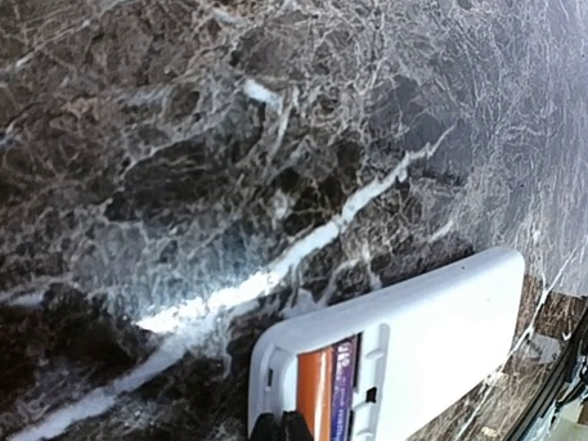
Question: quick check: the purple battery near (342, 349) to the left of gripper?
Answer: No.

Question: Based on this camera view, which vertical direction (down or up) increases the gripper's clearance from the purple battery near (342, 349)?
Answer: down

